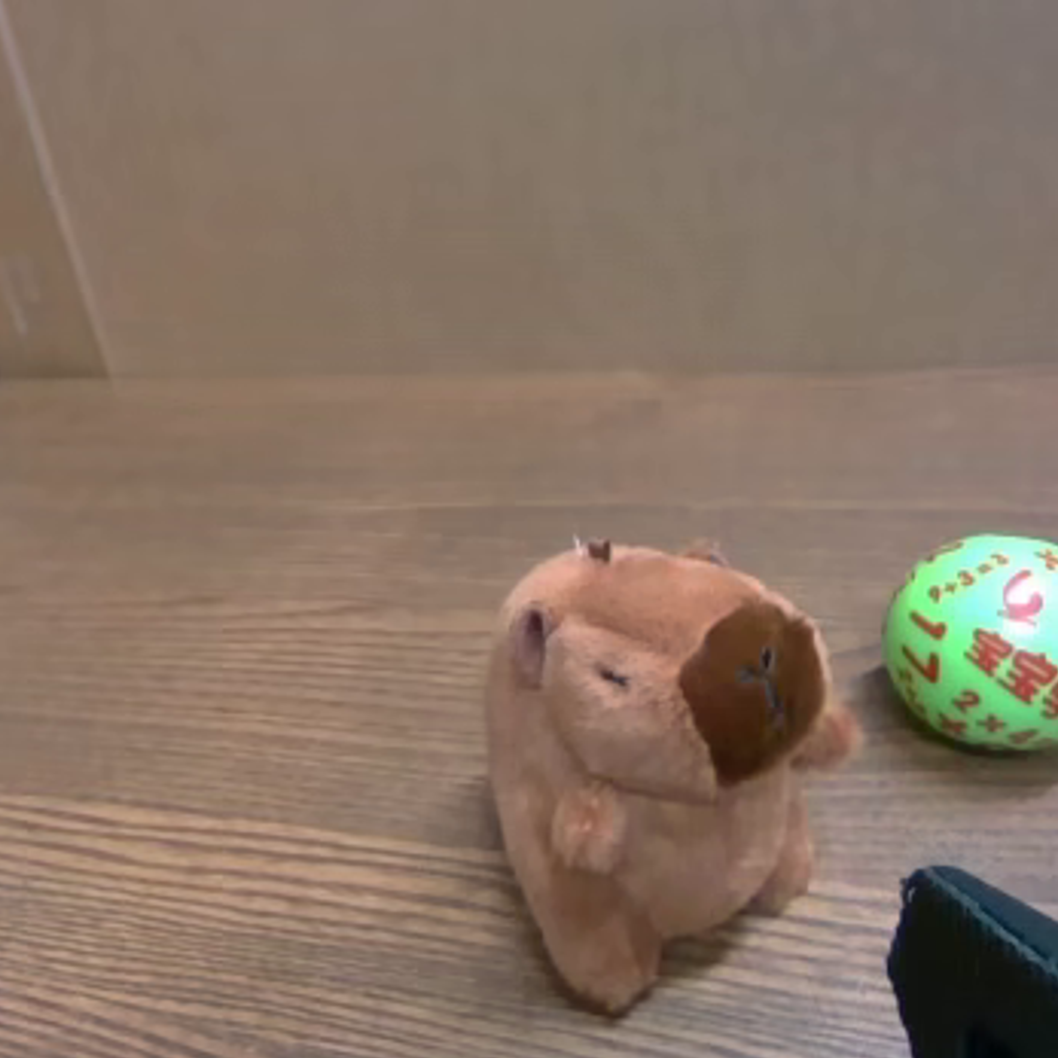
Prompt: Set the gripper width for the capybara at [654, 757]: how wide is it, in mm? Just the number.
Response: 89

